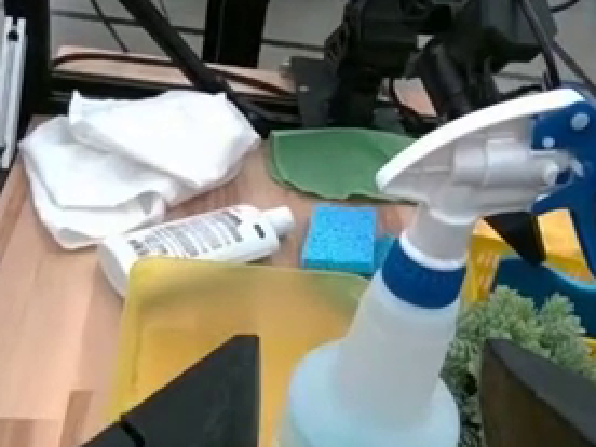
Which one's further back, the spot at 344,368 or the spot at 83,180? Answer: The spot at 83,180.
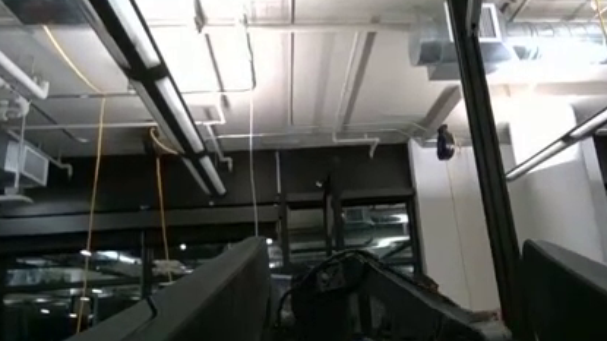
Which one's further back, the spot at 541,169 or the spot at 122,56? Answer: The spot at 541,169.
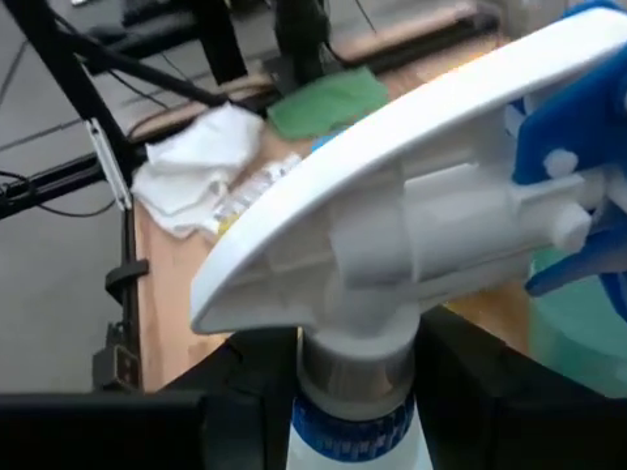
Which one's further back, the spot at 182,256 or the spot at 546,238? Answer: The spot at 182,256.
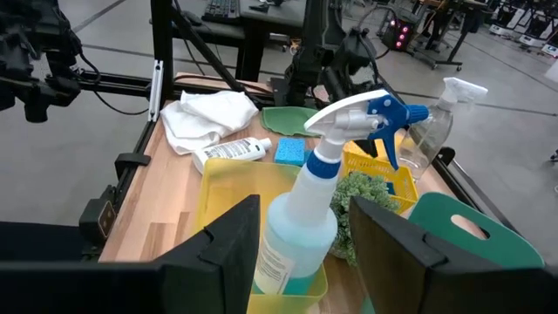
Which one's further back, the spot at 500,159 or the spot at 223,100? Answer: The spot at 500,159.
